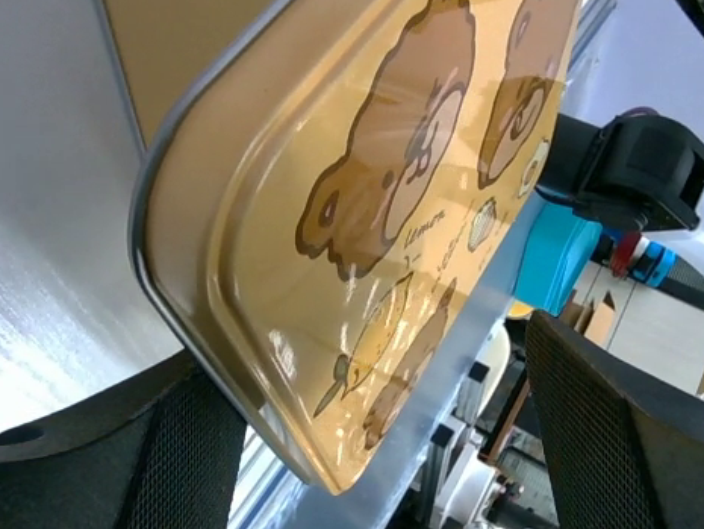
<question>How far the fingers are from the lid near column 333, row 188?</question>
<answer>2.5 in in a straight line.</answer>
